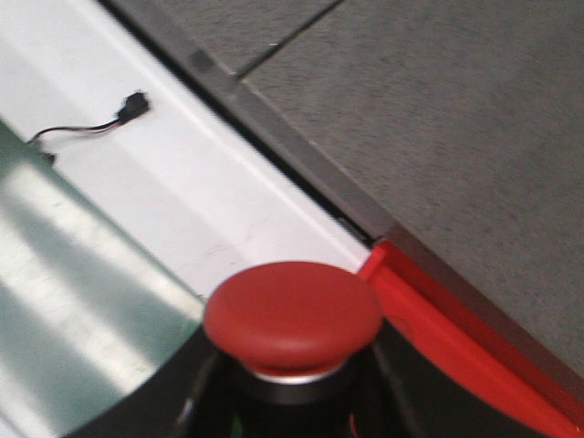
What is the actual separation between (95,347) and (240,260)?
16.7 centimetres

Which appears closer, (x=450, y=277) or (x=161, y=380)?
(x=161, y=380)

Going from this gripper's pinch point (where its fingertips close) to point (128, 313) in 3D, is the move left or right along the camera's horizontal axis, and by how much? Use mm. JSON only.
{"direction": "left", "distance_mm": 131}

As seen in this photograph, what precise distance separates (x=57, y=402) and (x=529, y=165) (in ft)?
1.671

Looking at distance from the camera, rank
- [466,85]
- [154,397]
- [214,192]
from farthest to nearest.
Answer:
[466,85]
[214,192]
[154,397]

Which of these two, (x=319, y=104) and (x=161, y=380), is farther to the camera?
(x=319, y=104)

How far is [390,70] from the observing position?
50.3cm

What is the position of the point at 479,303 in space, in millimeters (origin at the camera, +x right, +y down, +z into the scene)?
(186, 93, 442)

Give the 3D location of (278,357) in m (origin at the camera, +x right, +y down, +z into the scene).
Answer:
(-0.002, 0.026, 0.077)

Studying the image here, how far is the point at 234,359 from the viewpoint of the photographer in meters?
0.082

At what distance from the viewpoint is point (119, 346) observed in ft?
1.151

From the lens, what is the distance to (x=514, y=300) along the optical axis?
1.428ft

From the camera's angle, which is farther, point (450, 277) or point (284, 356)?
point (450, 277)

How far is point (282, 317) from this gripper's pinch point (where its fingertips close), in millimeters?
34

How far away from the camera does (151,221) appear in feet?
1.510

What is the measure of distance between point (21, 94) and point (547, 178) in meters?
0.575

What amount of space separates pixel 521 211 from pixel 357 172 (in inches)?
7.42

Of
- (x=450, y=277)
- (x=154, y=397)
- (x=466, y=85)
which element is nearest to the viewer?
(x=154, y=397)

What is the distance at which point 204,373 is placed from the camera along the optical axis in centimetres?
7.5

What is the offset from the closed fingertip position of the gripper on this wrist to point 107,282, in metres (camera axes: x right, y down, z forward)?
(-0.150, 0.028, 0.248)

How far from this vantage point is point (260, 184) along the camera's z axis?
511mm

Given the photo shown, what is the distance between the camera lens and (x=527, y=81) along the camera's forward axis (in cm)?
56.2

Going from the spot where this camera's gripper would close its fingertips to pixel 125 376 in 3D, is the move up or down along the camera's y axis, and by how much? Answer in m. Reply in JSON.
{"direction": "down", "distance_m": 0.096}

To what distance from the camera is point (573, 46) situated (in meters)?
0.617

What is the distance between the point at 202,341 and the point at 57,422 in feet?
1.006

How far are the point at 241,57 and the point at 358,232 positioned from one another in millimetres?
232

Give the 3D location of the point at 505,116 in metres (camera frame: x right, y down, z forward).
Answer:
(0.253, -0.107, 0.528)
